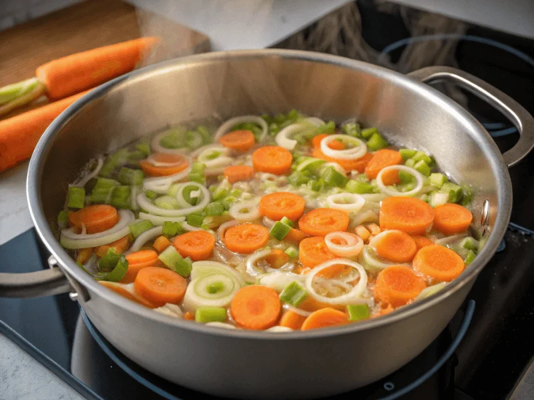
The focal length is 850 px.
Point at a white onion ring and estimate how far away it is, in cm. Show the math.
Pixel: (117, 227)
Edge pixels: (63, 237), (135, 217)
Span in pixels = sqrt((135 - 63)^2 + (237 - 217)^2) = 75 px
Real span: about 5.2 cm
Distance = focal length * real span / span in pixels = 850 * 5.2 / 75 = 58.9 cm
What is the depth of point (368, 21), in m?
0.792
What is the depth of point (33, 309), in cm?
53.0
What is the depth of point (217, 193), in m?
0.617
